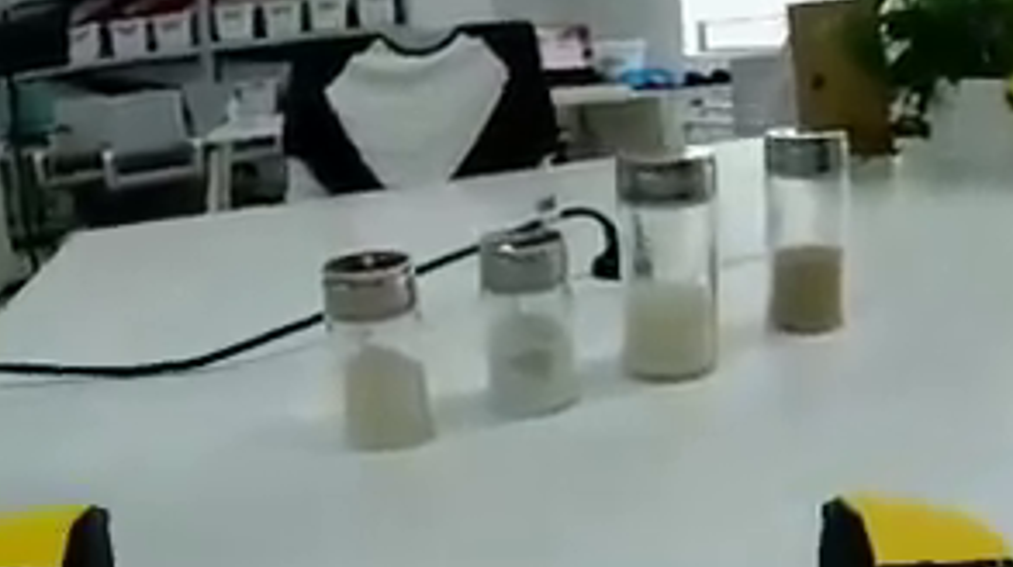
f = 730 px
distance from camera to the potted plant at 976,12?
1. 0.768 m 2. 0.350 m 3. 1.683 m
1.
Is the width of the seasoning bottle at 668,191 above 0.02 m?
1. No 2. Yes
2.
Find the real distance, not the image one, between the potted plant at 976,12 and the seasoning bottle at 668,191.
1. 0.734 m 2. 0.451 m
1.
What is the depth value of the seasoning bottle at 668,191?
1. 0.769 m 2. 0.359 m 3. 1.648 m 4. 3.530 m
2.
